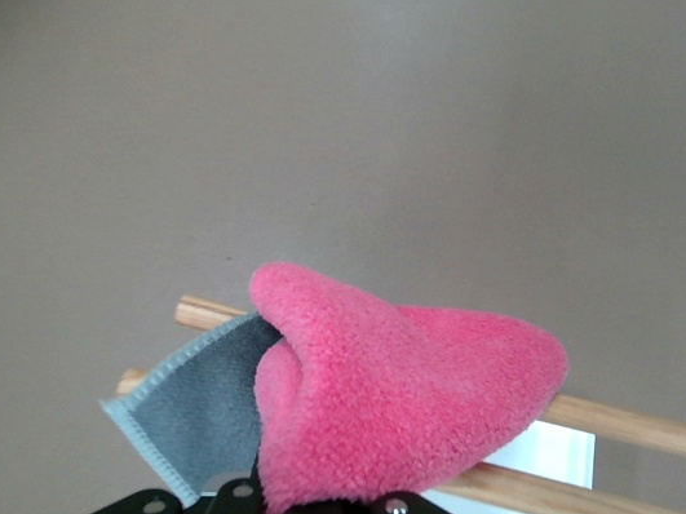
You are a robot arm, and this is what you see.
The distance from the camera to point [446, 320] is 17.9 centimetres.
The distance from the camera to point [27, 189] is 36.0 centimetres.
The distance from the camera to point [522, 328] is 18.0 centimetres.
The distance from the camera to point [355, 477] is 11.3 centimetres.
